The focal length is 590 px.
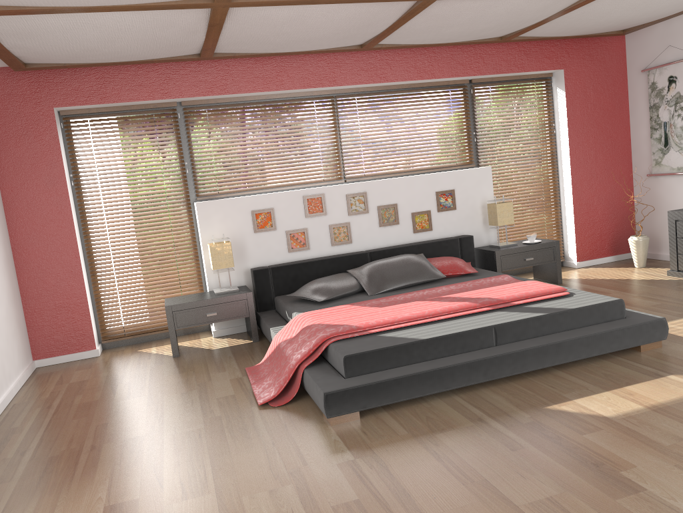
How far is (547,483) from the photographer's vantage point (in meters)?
2.28

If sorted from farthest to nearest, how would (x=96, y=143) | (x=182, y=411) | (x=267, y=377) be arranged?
1. (x=96, y=143)
2. (x=267, y=377)
3. (x=182, y=411)

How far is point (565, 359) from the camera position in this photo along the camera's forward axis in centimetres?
341

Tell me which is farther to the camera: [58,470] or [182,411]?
[182,411]

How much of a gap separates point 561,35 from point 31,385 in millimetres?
5542

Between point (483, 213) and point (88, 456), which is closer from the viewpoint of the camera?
point (88, 456)

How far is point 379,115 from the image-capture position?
5.82 metres

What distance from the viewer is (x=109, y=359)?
4.93m

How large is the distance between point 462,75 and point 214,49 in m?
2.51

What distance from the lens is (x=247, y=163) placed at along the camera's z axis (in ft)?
18.2

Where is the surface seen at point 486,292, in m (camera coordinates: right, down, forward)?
(1.01, 0.25, 4.10)

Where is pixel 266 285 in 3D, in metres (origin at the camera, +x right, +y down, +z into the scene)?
(-0.66, 0.25, 5.17)

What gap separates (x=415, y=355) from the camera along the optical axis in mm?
3301

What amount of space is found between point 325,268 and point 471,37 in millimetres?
2401

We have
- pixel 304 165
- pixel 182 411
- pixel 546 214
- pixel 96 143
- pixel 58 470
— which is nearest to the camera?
pixel 58 470

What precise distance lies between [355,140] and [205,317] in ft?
7.40

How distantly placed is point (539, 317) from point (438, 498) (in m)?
1.59

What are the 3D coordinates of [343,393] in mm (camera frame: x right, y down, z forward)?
(12, 704, 3038)

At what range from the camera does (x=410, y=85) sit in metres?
5.85

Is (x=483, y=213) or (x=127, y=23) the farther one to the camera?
(x=483, y=213)

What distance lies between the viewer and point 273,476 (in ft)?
8.52

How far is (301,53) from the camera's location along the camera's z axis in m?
5.10

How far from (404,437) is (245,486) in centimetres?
78
